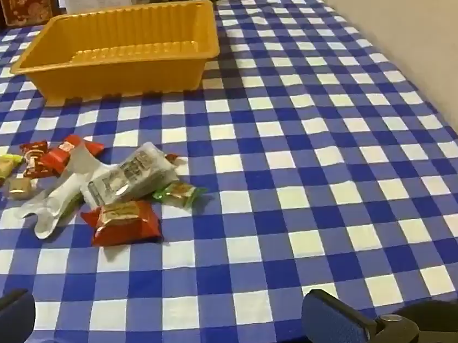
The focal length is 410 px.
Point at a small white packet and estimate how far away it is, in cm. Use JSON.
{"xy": [143, 172], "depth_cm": 37.4}
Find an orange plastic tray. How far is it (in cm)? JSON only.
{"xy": [104, 36], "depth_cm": 64.2}
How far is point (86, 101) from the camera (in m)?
0.537
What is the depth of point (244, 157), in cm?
42.2
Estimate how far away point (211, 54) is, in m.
0.464
